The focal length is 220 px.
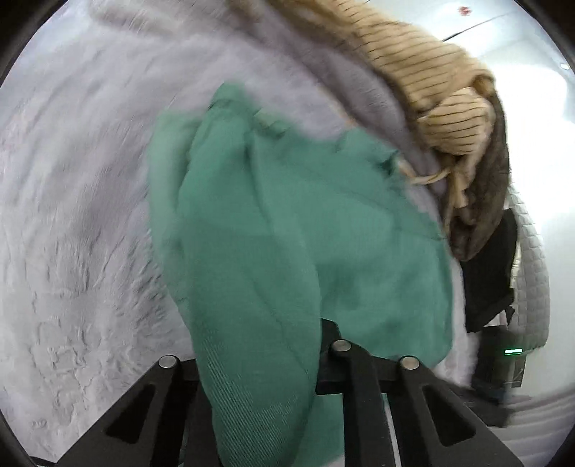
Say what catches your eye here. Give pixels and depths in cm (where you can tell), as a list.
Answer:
- grey fleece blanket (338, 61): 27.7 cm
- black garment (492, 273)

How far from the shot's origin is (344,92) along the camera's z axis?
32.1 cm

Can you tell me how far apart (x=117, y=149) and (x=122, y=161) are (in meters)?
0.013

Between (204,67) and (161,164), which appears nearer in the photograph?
(161,164)

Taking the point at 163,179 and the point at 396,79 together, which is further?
the point at 396,79

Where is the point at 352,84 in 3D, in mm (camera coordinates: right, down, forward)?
(112, -281, 304)

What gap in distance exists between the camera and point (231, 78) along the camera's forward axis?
0.197 metres

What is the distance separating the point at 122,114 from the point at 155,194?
0.304ft

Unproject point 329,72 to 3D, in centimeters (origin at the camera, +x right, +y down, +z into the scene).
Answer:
(7.0, -30.1, 29.8)

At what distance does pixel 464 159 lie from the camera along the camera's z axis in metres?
0.360

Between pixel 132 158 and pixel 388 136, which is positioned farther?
pixel 388 136

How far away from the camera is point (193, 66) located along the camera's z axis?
0.564 ft

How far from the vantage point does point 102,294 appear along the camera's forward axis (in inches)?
3.97

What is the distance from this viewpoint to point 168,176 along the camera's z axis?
0.426 feet

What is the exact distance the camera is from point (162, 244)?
122mm

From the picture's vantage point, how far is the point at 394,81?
0.958 ft

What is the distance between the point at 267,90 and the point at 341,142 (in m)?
0.116

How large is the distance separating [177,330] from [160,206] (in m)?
0.081
